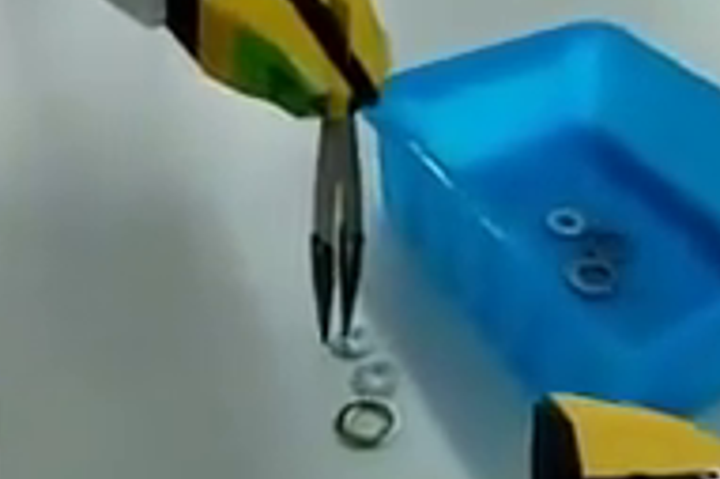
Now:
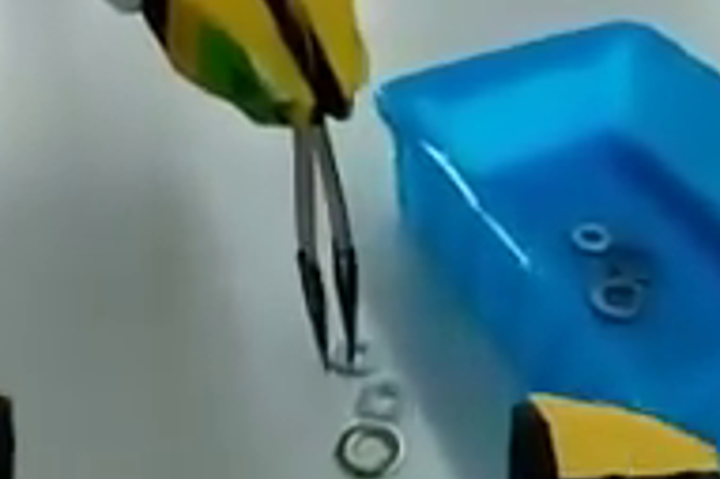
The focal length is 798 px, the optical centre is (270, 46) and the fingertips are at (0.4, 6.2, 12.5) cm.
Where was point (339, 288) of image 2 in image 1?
[343, 271]
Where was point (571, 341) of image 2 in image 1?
[550, 317]
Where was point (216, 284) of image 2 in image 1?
[216, 276]
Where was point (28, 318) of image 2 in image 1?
[31, 321]
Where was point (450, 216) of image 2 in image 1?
[432, 207]
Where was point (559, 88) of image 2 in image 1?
[530, 86]
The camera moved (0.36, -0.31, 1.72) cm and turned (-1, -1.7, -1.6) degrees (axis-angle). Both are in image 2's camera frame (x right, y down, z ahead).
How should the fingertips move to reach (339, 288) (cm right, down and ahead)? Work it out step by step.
Same point in image 1: (343, 271)
Lens distortion: small
With the camera's turn undone = (343, 271) rotated by (1, 1.7, 1.6) degrees = (360, 259)
Shift in y = 259 - 288 = -29 px
Pixels from centre = 259 - 46 = 213 px
Depth = (focal length × move down - pixels from centre × move ahead) / shift = (798 × (-0.31) - 213 × 1.72) / (-29) = (-247.38 - 366.36) / (-29) = -613.74 / (-29) = 21.2 cm
Right of the camera ≈ 1.9 cm
Down from the camera ≈ 6.6 cm
From the fingertips = (right, down, depth) - fingertips = (1.9, 6.6, 21.2) - (0.4, 6.2, 12.5) = (1.5, 0.4, 8.7) cm
Would closing now pinch that exact spot? no
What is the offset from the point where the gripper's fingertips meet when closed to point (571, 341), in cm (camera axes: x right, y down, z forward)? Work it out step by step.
Same point in image 1: (550, 317)
Lens distortion: too large to triangulate
Depth ≈ 17.7 cm
Right of the camera ≈ 7.4 cm
Down from the camera ≈ 7.3 cm
From the fingertips = (right, down, depth) - fingertips = (7.4, 7.3, 17.7) - (0.4, 6.2, 12.5) = (7.0, 1.1, 5.2) cm
Would closing now pinch that exact spot? no
